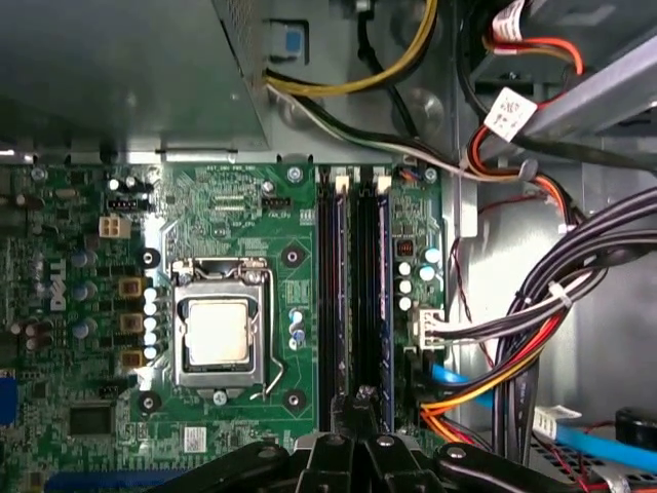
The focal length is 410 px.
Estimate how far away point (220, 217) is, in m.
0.213
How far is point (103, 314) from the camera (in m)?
0.209
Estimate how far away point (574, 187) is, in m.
0.196
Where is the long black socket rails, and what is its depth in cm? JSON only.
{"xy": [361, 290], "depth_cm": 20.8}
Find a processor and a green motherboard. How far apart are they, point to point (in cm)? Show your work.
Processor: at (219, 334), depth: about 20.6 cm
Green motherboard: at (225, 206), depth: about 21.4 cm
Difference in the image plane: about 6.5 cm
Depth difference = 21.4 - 20.6 = 0.8 cm
Straight-line distance = sqrt(difference in the image plane^2 + depth difference^2) = sqrt(6.5^2 + 0.8^2) = 6.5 cm
